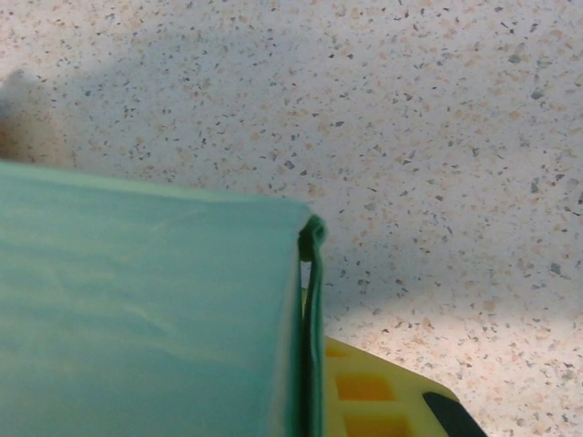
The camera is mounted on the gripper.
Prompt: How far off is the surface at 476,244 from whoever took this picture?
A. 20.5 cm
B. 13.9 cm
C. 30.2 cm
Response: B

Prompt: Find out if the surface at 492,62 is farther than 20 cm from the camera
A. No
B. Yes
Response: A

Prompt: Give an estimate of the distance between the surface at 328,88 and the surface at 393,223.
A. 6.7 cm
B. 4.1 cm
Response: A

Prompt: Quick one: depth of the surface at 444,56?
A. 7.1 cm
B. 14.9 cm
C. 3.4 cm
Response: B

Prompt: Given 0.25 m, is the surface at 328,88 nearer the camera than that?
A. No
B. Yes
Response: B

